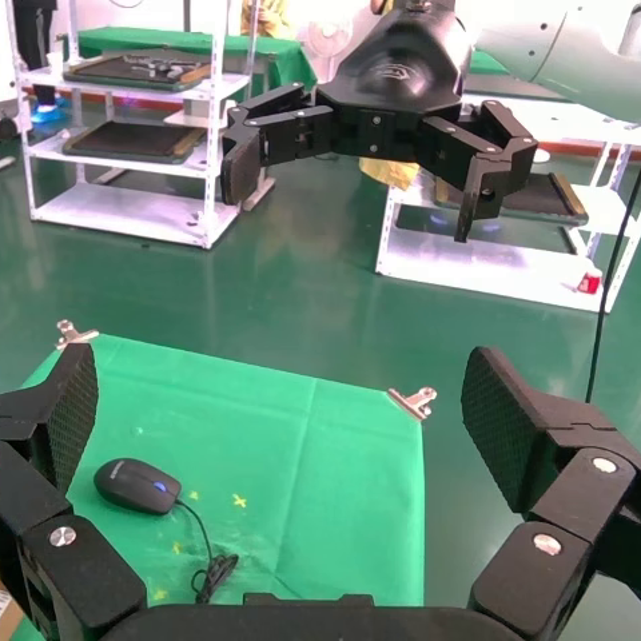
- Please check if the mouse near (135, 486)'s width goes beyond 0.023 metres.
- Yes
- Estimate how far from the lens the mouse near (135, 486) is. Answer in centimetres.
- The depth is 65.5 centimetres.
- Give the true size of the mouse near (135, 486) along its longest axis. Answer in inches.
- I make the mouse near (135, 486) about 3.7 inches.
